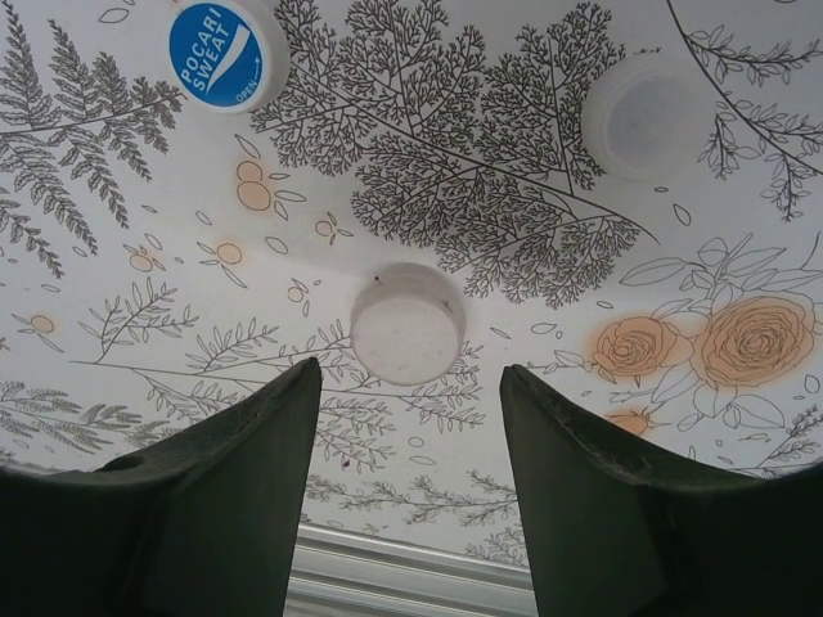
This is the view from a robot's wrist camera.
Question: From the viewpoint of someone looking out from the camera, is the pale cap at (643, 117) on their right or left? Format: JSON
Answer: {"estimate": "right"}

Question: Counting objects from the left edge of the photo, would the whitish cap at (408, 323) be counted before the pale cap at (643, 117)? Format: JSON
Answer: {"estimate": "yes"}

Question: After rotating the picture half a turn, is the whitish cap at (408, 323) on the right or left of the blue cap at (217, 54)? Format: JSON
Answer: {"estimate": "left"}

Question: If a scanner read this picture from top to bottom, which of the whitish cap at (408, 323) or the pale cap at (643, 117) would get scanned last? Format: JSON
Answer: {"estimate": "the whitish cap"}

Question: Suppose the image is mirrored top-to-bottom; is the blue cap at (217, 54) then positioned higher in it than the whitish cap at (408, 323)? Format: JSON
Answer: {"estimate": "no"}

